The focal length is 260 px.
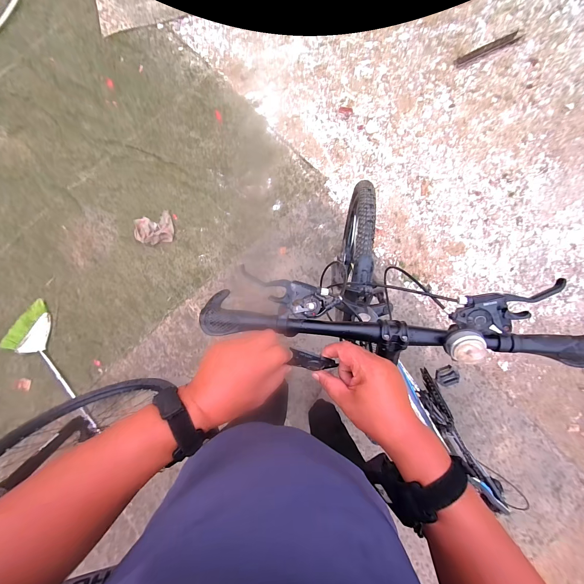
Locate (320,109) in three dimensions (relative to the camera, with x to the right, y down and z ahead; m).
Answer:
(0.142, -0.902, 1.286)

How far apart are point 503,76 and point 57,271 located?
7.647 ft

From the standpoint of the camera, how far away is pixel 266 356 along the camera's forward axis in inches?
12.29

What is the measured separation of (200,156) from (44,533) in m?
1.410

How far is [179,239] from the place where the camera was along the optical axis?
1258mm

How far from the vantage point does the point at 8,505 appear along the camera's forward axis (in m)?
0.206

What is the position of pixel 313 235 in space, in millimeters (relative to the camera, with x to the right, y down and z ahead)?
(101, -265, 1221)

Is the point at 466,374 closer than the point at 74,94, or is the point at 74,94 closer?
the point at 466,374

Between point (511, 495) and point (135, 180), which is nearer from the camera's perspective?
point (511, 495)

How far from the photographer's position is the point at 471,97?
1.228m

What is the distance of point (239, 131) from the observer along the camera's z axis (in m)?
1.276

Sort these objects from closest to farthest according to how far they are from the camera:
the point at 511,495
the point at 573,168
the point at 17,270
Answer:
the point at 511,495 → the point at 573,168 → the point at 17,270

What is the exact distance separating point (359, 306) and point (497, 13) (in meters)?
1.701

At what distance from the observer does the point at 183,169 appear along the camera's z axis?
1.295 m

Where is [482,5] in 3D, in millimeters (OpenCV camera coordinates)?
(921, -1385, 1259)

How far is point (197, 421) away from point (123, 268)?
1.240 meters

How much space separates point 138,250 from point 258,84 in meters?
1.009

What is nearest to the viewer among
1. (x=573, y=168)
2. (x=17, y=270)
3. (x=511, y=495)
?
(x=511, y=495)

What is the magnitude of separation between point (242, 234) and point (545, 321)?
54.17 inches

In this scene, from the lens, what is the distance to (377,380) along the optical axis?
0.950 feet

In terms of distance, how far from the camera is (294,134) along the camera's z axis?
51.28 inches

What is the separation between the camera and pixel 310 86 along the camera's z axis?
129.9 cm
